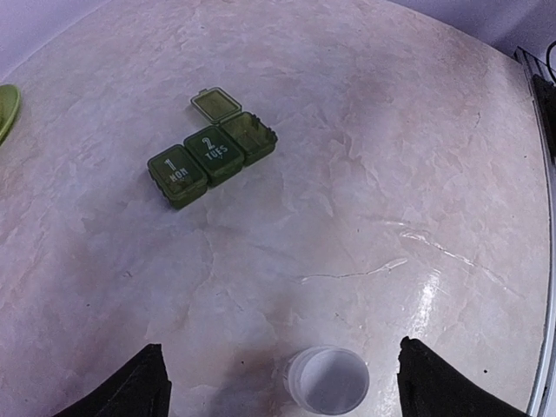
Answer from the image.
(1) More than 30 centimeters between the camera and point (394, 227)?
(a) Yes (b) No
Solution: b
(2) Which object, point (208, 86) or point (228, 146), has more distance to the camera?
(a) point (228, 146) (b) point (208, 86)
Solution: b
(3) quick check: point (118, 239) or point (114, 35) closer to cam?
(a) point (114, 35) (b) point (118, 239)
Solution: b
(4) Determine the distance from point (228, 146) to point (117, 173).
(a) 9.6 centimeters (b) 45.4 centimeters (c) 4.4 centimeters (d) 20.8 centimeters
Solution: a
